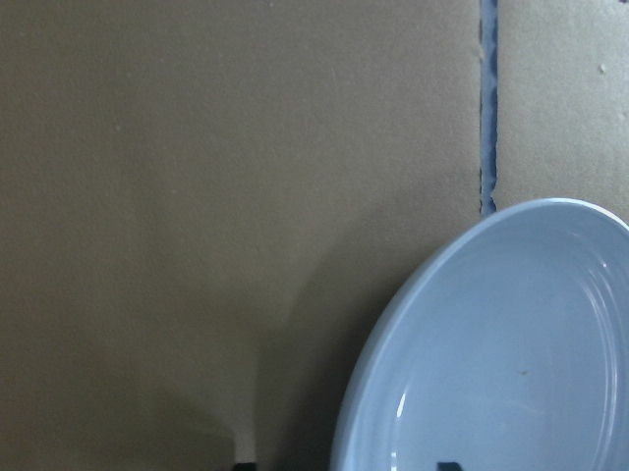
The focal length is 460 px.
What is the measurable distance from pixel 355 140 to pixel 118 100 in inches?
3.07

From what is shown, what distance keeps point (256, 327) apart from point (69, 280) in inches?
2.23

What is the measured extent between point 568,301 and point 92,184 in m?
0.205

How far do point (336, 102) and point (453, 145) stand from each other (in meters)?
0.055

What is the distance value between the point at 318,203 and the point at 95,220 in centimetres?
7.0

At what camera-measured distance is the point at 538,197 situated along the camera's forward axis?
208 mm

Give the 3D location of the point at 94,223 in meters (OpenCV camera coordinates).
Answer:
(-0.061, -0.004, 0.126)

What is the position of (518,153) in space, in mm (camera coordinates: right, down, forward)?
(90, -37, 201)

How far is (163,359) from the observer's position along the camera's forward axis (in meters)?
0.136

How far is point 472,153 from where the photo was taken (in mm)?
189

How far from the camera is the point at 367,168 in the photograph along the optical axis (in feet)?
0.545

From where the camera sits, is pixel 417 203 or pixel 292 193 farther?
pixel 417 203

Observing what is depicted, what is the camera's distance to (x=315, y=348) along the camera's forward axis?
0.523 ft

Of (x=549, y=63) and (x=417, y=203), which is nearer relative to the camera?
(x=417, y=203)

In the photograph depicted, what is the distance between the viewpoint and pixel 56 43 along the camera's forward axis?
0.394ft

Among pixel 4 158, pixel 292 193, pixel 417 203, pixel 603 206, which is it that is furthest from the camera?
pixel 603 206

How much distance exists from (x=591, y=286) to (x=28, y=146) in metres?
0.233

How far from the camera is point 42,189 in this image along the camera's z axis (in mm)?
120

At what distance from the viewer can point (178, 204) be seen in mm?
136

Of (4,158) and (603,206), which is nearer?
(4,158)

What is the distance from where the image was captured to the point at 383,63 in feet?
0.548

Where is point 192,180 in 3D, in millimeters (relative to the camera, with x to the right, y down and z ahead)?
(-37, -18, 138)

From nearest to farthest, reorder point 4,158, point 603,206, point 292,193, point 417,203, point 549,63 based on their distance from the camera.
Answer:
point 4,158 → point 292,193 → point 417,203 → point 549,63 → point 603,206
